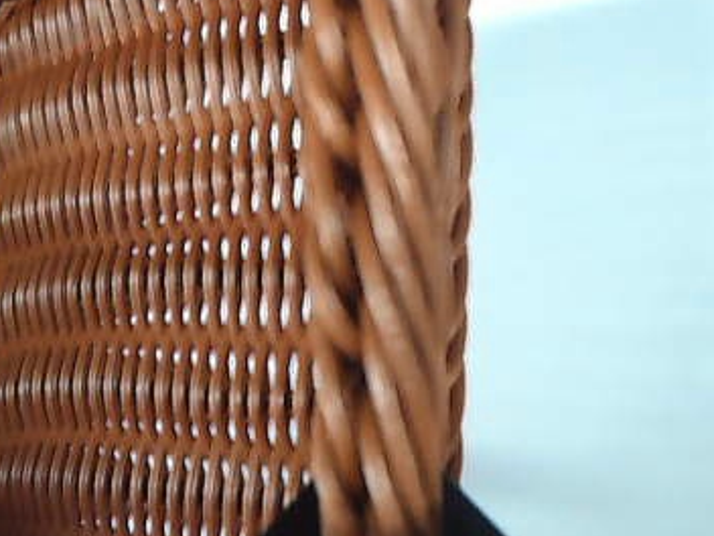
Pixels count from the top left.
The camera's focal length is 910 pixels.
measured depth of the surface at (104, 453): 20.8 cm.
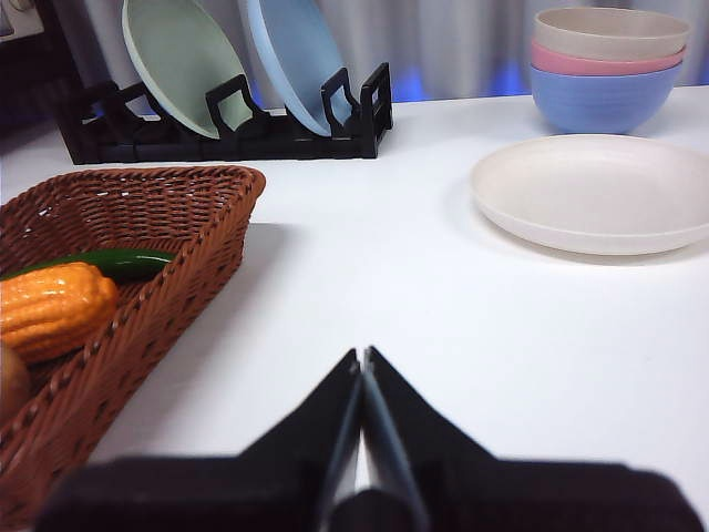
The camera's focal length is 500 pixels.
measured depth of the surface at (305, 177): 54.3 cm.
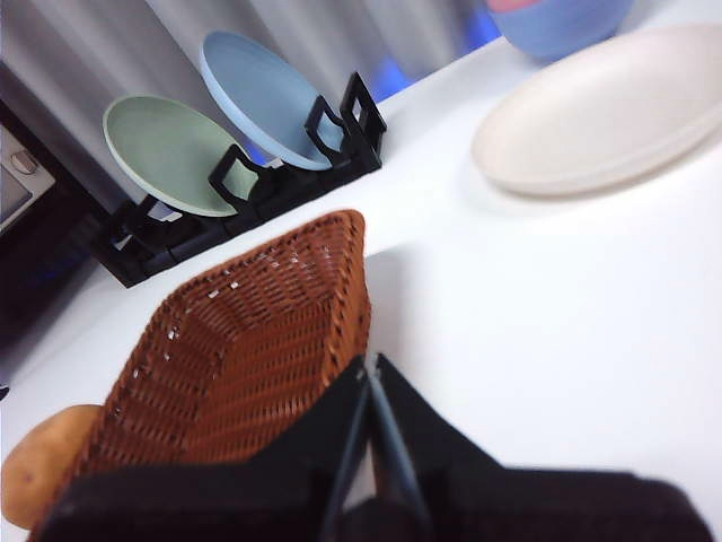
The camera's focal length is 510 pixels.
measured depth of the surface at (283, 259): 39.9 cm.
